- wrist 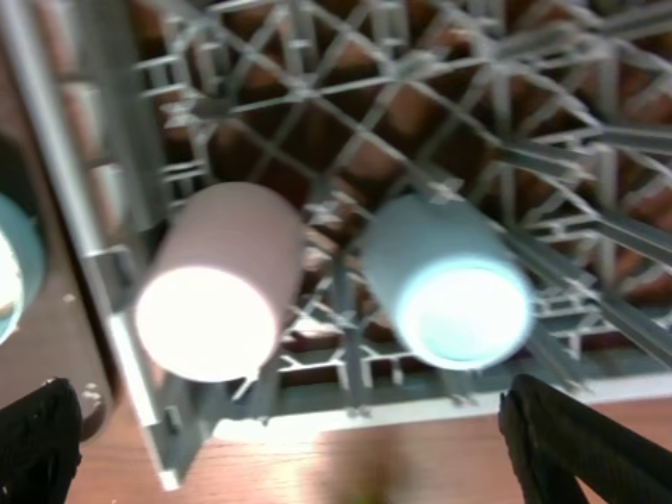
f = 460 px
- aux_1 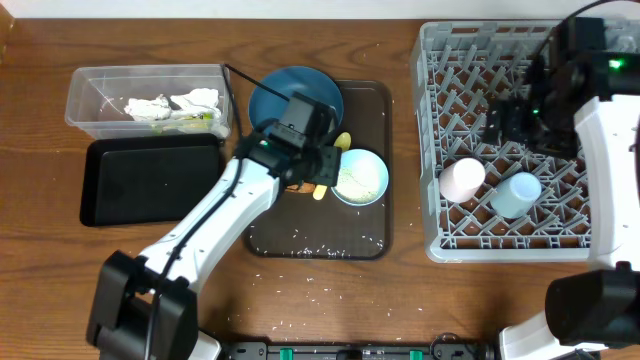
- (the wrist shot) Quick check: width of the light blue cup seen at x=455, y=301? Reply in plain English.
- I'd say 0.060m.
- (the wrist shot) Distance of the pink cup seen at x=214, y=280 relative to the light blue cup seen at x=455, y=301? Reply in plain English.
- Around 0.098m.
